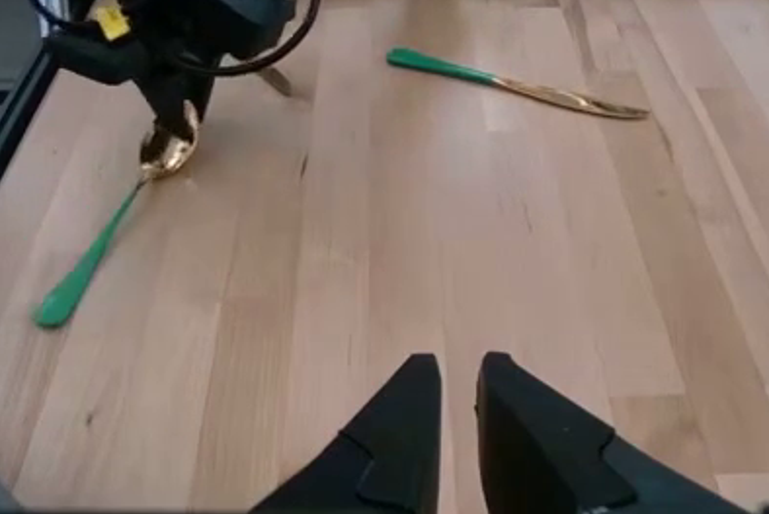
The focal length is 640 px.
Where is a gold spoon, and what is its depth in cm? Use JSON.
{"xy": [164, 151], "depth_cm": 47.4}
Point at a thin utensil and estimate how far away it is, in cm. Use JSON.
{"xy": [404, 57], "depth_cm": 56.8}
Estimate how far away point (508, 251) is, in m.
0.436
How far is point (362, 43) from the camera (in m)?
0.586
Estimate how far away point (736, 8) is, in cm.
62.9
